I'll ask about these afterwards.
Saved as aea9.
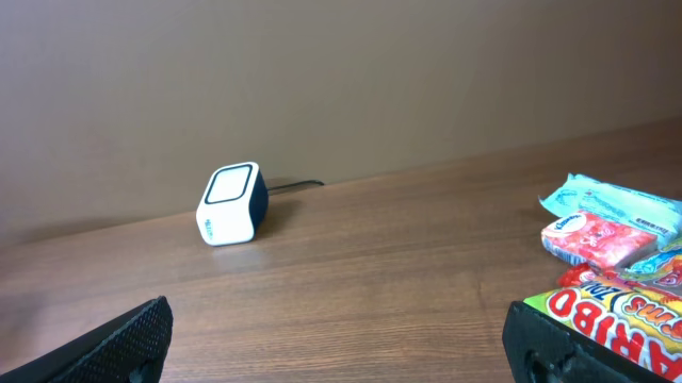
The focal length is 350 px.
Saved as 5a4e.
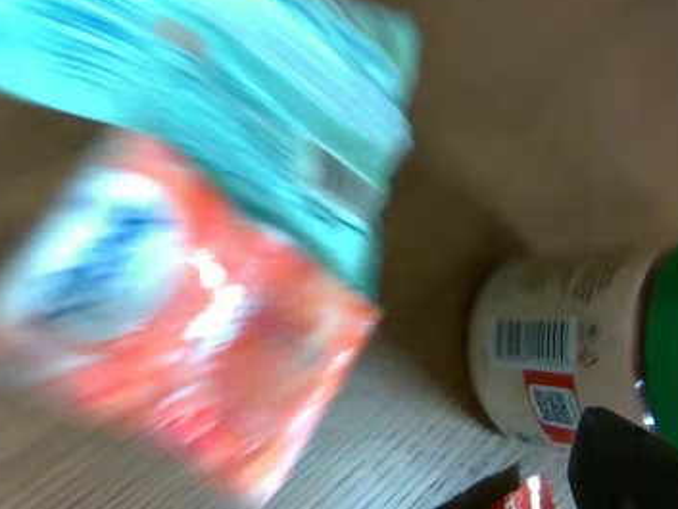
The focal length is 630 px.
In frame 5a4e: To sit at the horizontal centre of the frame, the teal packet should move right.
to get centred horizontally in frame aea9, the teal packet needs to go left.
